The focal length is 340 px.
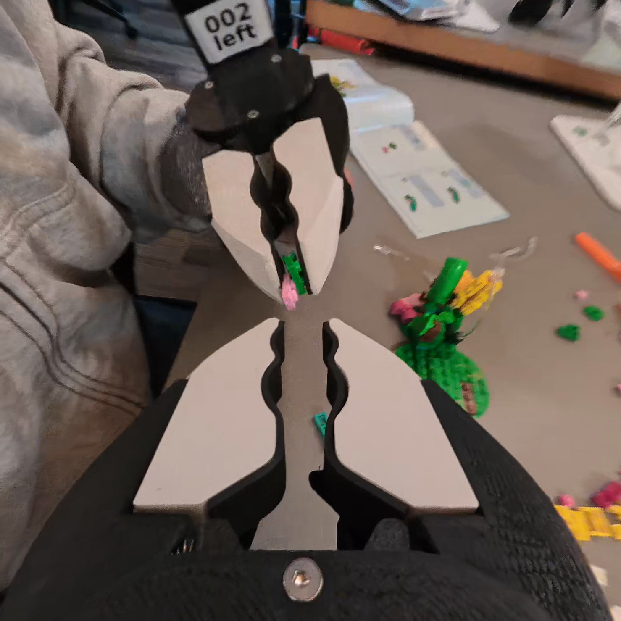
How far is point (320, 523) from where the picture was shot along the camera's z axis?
0.182 m

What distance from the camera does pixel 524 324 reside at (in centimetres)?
29.8

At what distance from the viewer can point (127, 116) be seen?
0.276m

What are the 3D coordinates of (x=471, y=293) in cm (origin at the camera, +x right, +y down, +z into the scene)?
(11.3, -1.0, 24.1)

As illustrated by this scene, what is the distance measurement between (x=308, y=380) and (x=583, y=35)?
0.868 metres

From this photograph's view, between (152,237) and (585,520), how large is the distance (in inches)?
16.10

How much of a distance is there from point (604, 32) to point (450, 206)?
67.5cm

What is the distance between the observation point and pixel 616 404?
0.262m

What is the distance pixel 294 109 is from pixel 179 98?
15.4cm

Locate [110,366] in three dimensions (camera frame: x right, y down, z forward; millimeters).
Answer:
(-154, 45, 255)

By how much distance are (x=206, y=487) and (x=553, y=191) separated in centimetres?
52.4

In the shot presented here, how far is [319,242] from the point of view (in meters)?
0.151

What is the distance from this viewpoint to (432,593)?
0.145 feet

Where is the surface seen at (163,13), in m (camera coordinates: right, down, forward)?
(-1.002, -1.995, 2.527)

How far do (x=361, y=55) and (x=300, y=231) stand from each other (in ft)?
1.950

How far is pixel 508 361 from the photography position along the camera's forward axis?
272mm

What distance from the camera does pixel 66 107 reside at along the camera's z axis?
0.914ft

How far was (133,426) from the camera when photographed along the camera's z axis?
0.077 meters
